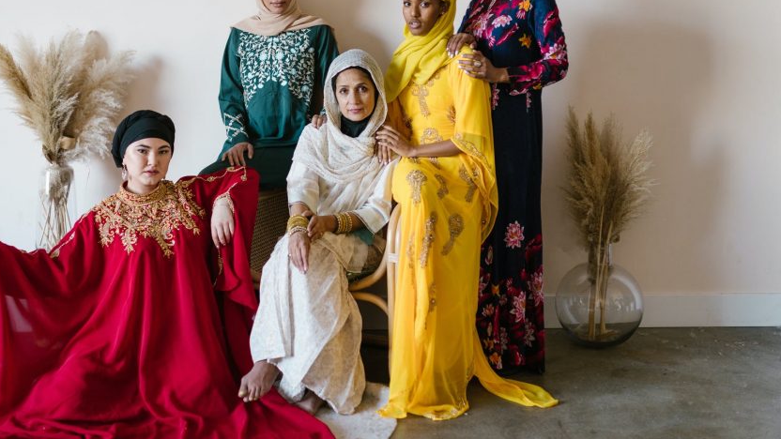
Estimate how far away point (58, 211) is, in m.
3.322
